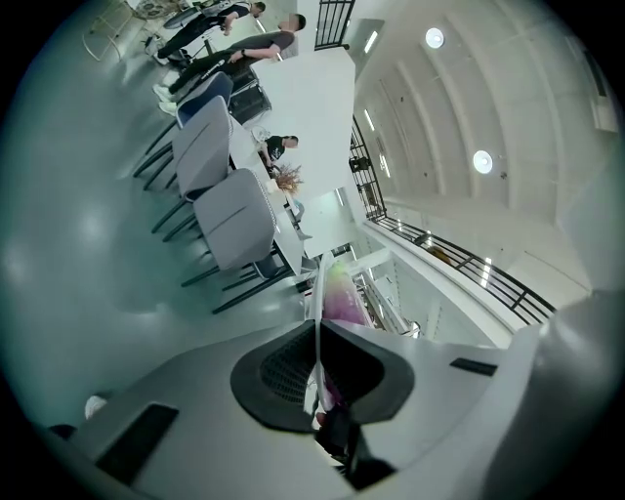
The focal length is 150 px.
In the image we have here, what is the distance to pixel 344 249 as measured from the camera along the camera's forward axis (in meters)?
7.550

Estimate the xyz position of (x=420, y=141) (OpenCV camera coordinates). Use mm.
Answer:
(4404, -4515, 4591)

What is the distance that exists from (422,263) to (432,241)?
6.391 feet

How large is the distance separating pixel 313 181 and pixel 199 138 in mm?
3550

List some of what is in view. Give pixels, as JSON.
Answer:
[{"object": "eggplant", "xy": [341, 299]}, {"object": "plate", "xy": [318, 293]}]

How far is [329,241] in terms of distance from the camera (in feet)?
23.379

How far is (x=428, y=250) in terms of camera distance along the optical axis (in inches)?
134.51

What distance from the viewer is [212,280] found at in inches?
43.52

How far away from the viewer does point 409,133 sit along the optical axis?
4848mm

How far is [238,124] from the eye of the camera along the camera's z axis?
871 millimetres

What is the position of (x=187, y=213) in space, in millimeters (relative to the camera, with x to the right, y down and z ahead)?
(-1140, -315, 1063)

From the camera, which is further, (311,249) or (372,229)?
(311,249)

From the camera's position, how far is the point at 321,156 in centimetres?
351.4

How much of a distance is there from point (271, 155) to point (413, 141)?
6.524m

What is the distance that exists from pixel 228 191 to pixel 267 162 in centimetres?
204.6

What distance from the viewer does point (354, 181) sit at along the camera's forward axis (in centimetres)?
516.1

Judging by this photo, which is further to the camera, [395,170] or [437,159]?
[395,170]

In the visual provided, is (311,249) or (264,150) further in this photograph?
(311,249)
